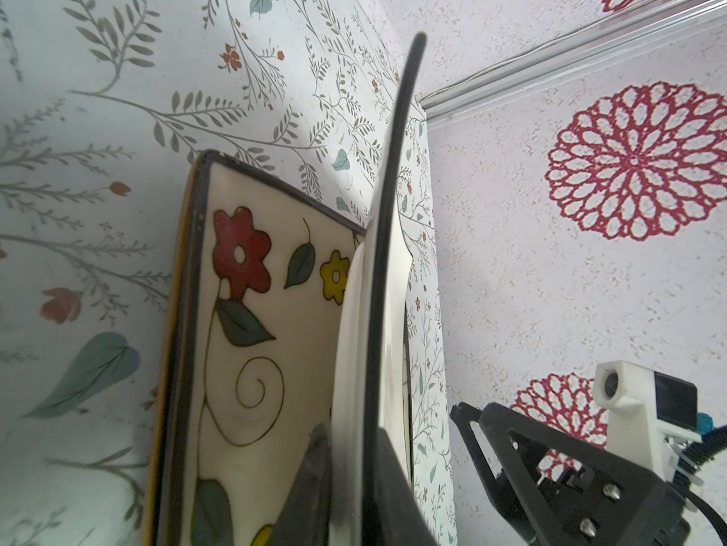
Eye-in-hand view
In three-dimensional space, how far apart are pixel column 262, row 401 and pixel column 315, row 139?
approx. 7.4 inches
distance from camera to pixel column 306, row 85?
approx. 9.6 inches
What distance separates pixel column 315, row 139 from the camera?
approx. 9.6 inches
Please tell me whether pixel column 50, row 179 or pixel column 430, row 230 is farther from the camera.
pixel column 430, row 230
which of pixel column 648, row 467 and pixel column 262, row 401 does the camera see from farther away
pixel column 648, row 467
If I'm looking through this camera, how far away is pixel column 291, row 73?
approx. 8.9 inches
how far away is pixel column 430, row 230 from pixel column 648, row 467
approx. 13.7 inches
